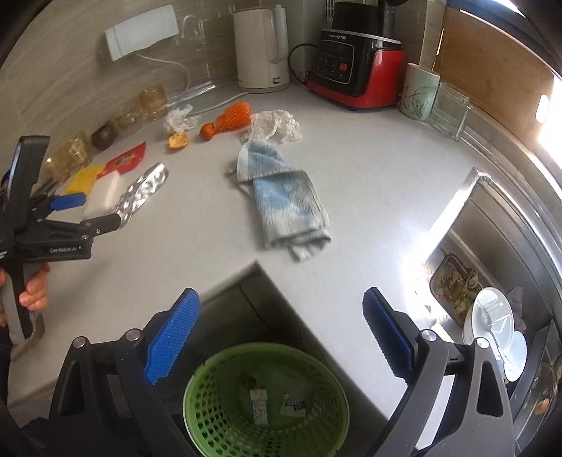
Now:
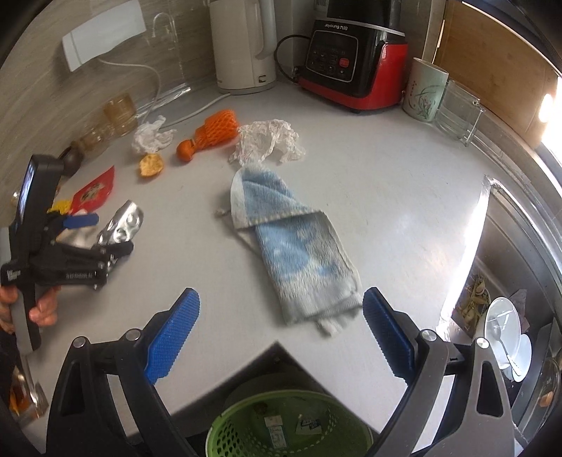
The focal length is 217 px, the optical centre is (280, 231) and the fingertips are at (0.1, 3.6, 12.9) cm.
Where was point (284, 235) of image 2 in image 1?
[273, 186]
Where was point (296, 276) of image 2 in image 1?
[277, 211]
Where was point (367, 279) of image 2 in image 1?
[337, 224]
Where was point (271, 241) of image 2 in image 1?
[263, 189]
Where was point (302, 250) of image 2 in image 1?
[285, 197]
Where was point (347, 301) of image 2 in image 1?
[315, 232]
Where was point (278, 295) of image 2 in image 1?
[261, 222]
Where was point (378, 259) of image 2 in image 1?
[349, 211]
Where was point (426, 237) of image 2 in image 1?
[398, 202]
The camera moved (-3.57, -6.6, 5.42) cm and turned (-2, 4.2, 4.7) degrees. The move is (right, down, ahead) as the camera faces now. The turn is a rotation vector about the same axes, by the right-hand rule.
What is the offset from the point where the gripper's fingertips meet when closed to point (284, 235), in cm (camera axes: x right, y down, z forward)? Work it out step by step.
Same point in image 1: (273, 186)
Lens distortion: small
Corrected for the turn = (273, 186) rotated by (2, -4.2, -4.7) degrees = (253, 179)
Shift in y = 179 - 235 = -56 px
Pixels from centre = 179 - 231 = -52 px
Depth = (focal length * move down - pixels from centre * move ahead) / shift = (217 * (-6.6) - (-52) * 5.42) / (-56) = (-1432.2 - (-281.84)) / (-56) = -1150.36 / (-56) = 20.5 cm
Right of the camera = (x - centre x) * depth / focal length = (284 - 280) * 20.5 / 217 = 0.4 cm
Down from the camera = (y - centre y) * depth / focal length = (235 - 231) * 20.5 / 217 = 0.4 cm
Offset = (right, down, depth) - fingertips = (0.4, 0.4, 20.5) - (0.1, 3.6, 12.9) = (0.3, -3.2, 7.6) cm
Would closing now pinch that exact spot? no
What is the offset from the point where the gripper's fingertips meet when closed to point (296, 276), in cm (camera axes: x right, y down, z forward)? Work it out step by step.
Same point in image 1: (277, 211)
Lens distortion: small
Corrected for the turn = (277, 211) rotated by (2, -4.2, -4.7) degrees = (259, 204)
Shift in y = 204 - 276 = -72 px
Pixels from centre = 204 - 231 = -27 px
Depth = (focal length * move down - pixels from centre * move ahead) / shift = (217 * (-6.6) - (-27) * 5.42) / (-72) = (-1432.2 - (-146.34)) / (-72) = -1285.86 / (-72) = 17.9 cm
Right of the camera = (x - centre x) * depth / focal length = (296 - 280) * 17.9 / 217 = 1.3 cm
Down from the camera = (y - centre y) * depth / focal length = (276 - 231) * 17.9 / 217 = 3.7 cm
Offset = (right, down, depth) - fingertips = (1.3, 3.7, 17.9) - (0.1, 3.6, 12.9) = (1.2, 0.1, 5.0) cm
Would closing now pinch that exact spot? no
